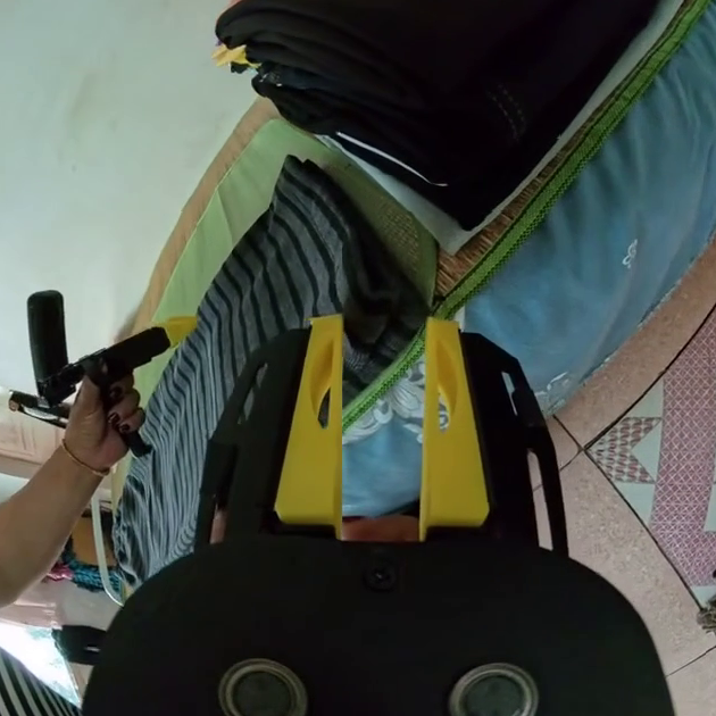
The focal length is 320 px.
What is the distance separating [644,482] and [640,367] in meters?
0.285

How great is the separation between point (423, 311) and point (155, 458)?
2.508ft

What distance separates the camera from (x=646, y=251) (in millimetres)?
228

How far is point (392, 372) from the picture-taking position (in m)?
0.279

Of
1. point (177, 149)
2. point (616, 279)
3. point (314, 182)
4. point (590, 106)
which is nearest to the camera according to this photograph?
point (590, 106)

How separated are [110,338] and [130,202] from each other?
0.667m

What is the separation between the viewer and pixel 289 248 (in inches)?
15.95

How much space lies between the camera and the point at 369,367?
0.944 ft

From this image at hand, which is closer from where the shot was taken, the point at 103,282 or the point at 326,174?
the point at 326,174

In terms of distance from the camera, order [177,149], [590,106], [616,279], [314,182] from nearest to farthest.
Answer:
[590,106]
[616,279]
[314,182]
[177,149]

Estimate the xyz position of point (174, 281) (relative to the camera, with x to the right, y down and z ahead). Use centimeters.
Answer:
(-58.0, -22.8, 90.5)

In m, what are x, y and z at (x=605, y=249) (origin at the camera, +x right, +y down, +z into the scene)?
(0.214, -0.091, 0.216)

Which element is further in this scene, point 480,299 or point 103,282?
point 103,282

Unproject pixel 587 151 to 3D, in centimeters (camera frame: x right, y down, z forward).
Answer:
(17.7, -15.9, 17.6)

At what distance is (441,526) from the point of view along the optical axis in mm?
63

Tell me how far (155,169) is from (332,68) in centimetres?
116.5

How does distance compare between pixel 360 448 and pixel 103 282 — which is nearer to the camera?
pixel 360 448

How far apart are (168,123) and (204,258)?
0.658m

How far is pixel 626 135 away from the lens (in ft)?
0.527

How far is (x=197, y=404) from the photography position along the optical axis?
1.782ft

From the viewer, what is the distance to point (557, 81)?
0.128 m

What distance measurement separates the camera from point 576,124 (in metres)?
0.174

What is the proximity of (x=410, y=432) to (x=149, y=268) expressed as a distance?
1.381 meters
